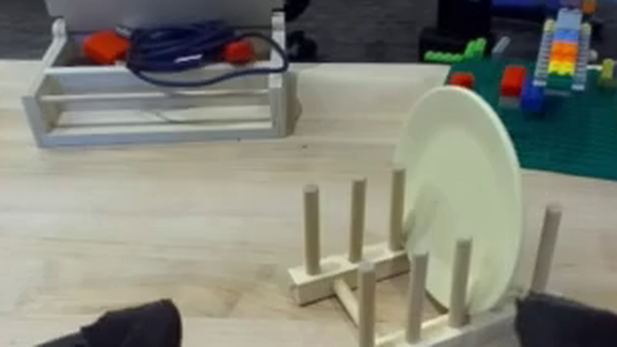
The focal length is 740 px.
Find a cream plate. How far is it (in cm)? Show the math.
Location: (453, 153)
Edges: (448, 89), (475, 310)
Apparent span = sqrt((475 - 448)^2 + (310 - 89)^2) = 223 px
Physical span: about 10.7 cm
Distance from the camera = focal length * physical span / apparent span = 740 * 10.7 / 223 = 35.5 cm
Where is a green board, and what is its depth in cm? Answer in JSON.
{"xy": [571, 141], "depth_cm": 53.2}
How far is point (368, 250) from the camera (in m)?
0.43
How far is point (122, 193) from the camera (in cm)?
49.8
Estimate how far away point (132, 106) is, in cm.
55.9
